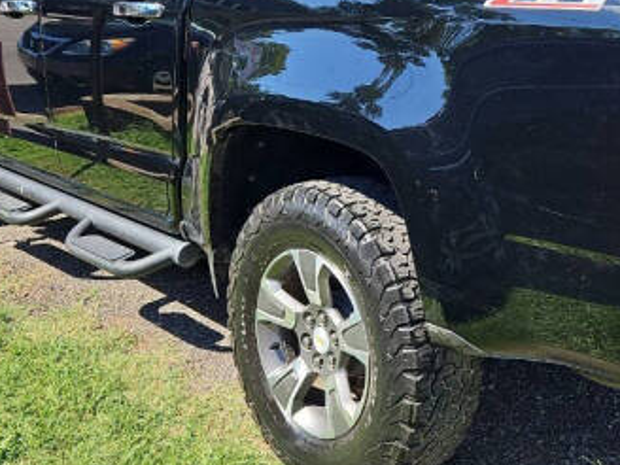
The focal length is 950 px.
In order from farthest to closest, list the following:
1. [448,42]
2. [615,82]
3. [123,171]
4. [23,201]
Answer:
[23,201] → [123,171] → [448,42] → [615,82]

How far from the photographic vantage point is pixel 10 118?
4.28 metres

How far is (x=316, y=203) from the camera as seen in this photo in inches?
104

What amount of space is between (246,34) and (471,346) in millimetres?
1161

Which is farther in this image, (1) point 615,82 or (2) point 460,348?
(2) point 460,348

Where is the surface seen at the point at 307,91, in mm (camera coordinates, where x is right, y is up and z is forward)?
(-5, 385, 2594)

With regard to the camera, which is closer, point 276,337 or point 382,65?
point 382,65

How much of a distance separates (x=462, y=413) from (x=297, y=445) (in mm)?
549

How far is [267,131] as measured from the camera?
2.96 m

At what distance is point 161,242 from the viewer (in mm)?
3433

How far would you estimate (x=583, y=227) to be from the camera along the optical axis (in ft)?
6.45

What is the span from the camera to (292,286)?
2920 millimetres

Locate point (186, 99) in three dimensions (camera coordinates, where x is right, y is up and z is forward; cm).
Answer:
(-39, 43, 312)

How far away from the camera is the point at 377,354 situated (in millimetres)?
2498

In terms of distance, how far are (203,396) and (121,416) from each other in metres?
0.29

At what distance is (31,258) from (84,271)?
335 mm

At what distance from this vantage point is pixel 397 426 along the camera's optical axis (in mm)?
2508

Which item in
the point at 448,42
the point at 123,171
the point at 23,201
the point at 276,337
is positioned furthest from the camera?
the point at 23,201

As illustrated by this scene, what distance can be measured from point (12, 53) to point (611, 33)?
294 cm

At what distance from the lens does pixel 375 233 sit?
248 centimetres

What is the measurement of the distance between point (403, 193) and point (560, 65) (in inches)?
22.7

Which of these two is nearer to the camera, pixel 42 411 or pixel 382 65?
pixel 382 65

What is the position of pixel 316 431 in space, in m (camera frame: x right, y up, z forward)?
(0.03, -0.58, 2.83)
